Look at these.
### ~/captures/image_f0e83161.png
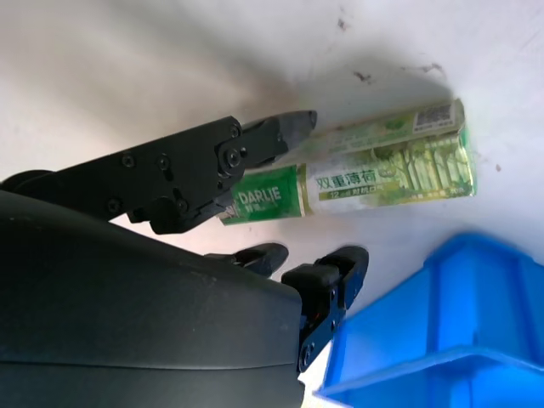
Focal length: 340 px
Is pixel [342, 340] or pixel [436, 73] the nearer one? pixel [436, 73]
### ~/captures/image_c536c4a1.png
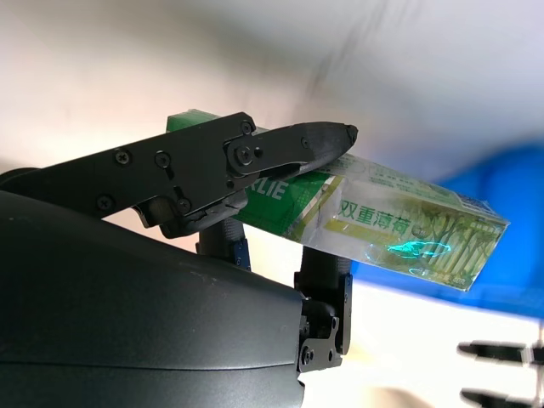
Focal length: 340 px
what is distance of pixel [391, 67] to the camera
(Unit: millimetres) 144
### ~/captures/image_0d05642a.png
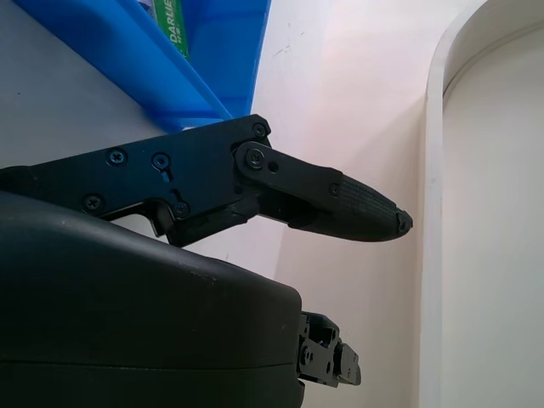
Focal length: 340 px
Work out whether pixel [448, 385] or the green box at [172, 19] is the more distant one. pixel [448, 385]
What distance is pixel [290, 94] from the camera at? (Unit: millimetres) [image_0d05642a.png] 591
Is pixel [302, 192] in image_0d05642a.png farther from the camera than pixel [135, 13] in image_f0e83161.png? No.
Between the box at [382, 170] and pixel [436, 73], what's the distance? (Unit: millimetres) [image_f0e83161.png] 52
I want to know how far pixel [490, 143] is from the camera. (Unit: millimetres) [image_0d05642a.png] 703
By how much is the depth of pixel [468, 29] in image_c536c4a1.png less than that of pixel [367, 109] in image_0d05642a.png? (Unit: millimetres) 725
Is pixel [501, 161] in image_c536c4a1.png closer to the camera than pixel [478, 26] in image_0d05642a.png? Yes.
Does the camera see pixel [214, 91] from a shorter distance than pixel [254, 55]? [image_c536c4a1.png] No.
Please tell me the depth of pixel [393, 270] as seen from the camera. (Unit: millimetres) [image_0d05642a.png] 672
